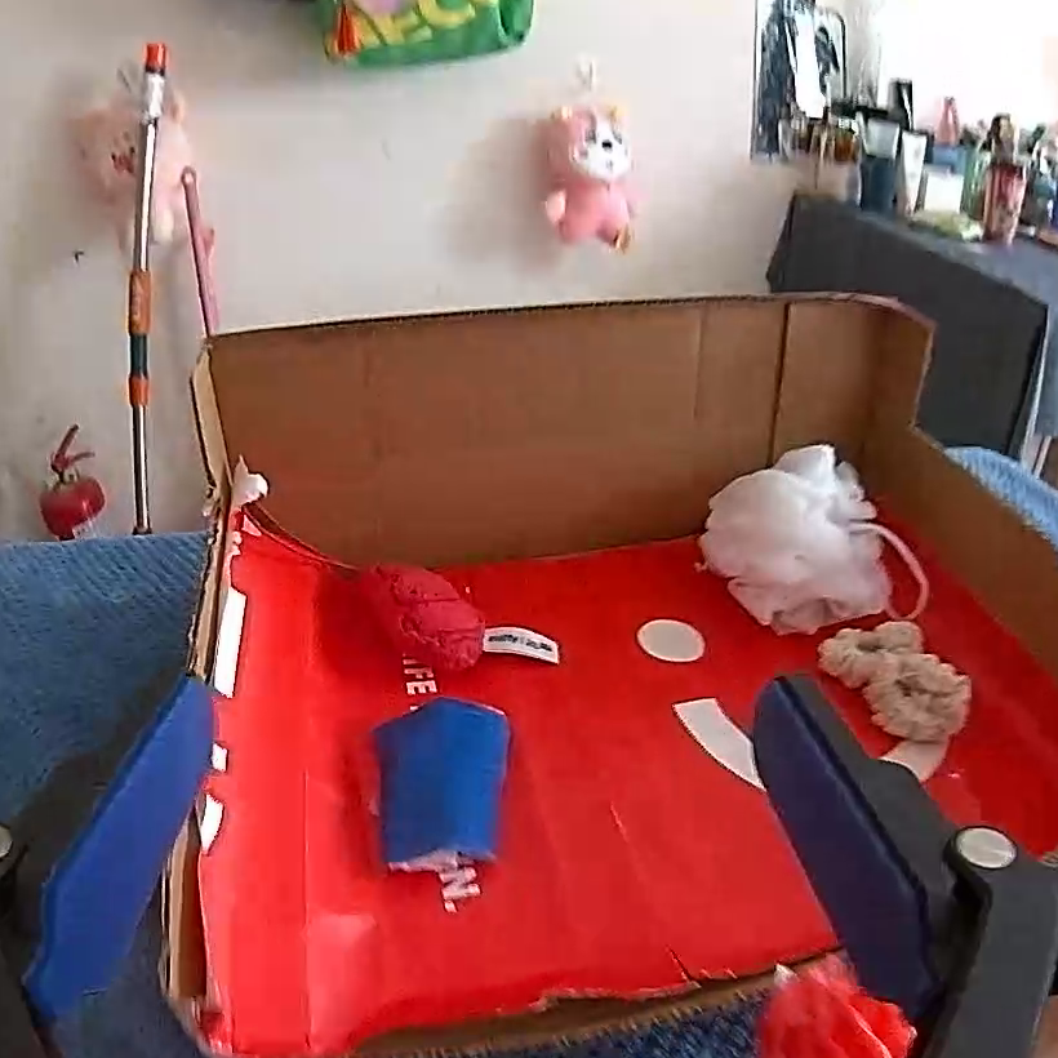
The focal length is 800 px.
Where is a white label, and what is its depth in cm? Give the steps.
Position in the image: (510, 643)
Edge pixels: (483, 637), (559, 649)
Size in pixels = sqrt((559 - 483)^2 + (649 - 637)^2) = 77 px
True size: about 3.4 cm
Distance from the camera = focal length * true size / size in pixels = 800 * 3.4 / 77 = 35.3 cm
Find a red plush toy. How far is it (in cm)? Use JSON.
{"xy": [438, 631], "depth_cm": 32.9}
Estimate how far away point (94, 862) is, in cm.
6.8
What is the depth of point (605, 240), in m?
1.281
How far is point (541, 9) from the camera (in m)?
1.141
